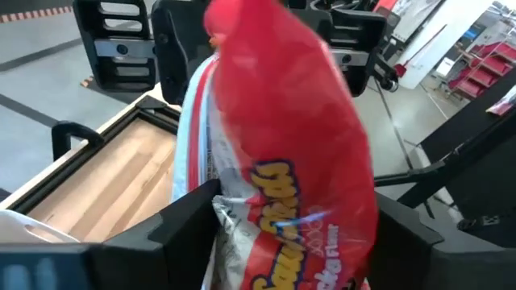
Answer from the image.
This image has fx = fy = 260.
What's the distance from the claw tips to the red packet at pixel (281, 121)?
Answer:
0.053 meters.
